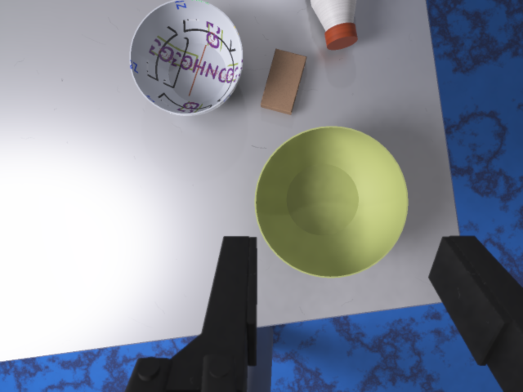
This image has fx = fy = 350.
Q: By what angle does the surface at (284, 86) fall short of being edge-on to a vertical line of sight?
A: 90 degrees
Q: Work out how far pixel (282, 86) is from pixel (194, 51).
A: 9.9 centimeters
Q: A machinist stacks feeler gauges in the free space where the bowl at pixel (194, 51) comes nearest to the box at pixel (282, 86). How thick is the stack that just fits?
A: 3.1 centimeters
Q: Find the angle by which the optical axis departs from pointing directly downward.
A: 3 degrees
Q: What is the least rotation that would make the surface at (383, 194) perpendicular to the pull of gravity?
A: 57 degrees
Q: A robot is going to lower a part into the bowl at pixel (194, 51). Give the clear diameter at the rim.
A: 10.3 centimeters
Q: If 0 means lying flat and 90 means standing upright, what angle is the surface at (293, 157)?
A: 50 degrees
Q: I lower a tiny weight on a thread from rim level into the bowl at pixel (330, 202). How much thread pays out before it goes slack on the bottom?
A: 5.7 centimeters
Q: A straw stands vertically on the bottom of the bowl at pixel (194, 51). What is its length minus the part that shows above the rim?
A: 4.5 centimeters
